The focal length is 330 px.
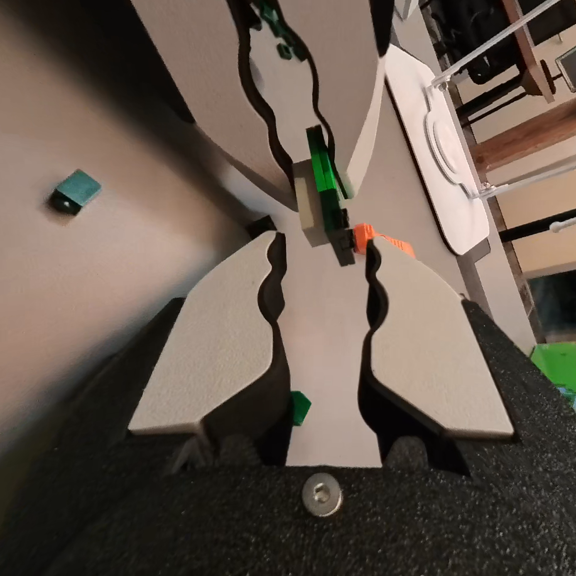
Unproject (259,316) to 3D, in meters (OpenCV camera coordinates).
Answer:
(-0.007, 0.007, 0.088)

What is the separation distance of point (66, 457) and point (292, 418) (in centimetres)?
7.9

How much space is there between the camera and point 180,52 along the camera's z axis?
10.4 cm

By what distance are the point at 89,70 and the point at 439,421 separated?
153mm

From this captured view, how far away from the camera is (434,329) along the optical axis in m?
0.080

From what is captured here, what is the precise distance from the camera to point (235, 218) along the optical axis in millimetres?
149

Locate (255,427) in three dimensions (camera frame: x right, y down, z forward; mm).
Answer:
(-6, 29, 75)

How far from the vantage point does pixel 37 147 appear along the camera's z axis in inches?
4.22

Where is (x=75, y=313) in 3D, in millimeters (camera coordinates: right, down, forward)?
(-60, 7, 105)

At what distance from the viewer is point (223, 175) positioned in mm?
150

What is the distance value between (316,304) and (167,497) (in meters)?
0.124

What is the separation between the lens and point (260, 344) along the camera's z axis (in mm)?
81

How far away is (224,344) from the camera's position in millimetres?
82

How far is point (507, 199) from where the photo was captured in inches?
123.16

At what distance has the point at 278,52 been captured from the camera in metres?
0.195
